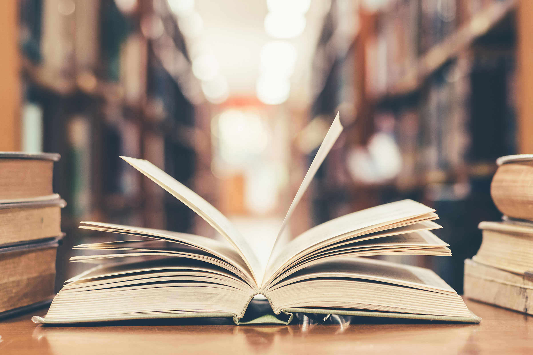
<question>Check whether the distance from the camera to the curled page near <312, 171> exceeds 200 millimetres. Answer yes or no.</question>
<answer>yes</answer>
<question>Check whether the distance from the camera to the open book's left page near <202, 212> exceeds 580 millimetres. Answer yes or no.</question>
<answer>no</answer>
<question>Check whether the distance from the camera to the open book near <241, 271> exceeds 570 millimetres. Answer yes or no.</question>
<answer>no</answer>
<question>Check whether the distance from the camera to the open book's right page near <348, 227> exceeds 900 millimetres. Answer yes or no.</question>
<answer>no</answer>
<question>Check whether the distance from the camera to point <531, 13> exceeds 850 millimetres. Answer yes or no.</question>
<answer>no</answer>
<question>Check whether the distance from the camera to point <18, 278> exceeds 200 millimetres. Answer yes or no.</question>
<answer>yes</answer>
